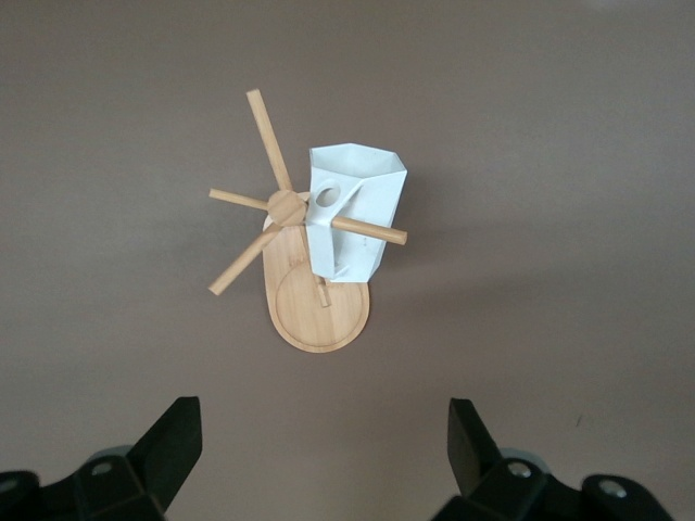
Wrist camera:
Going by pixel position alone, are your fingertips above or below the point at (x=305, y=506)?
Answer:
Above
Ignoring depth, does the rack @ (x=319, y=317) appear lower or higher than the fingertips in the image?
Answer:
Higher
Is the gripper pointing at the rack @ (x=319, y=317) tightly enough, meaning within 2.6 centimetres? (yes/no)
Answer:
No
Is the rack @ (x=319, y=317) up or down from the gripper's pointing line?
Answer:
Down
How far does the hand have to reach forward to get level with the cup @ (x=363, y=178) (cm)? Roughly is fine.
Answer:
17 centimetres
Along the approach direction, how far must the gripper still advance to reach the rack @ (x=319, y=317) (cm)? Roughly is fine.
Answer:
41 centimetres
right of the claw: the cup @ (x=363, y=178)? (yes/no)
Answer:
Yes
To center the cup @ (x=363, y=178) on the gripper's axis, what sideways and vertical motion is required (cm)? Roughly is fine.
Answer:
Right by 2 centimetres; up by 11 centimetres
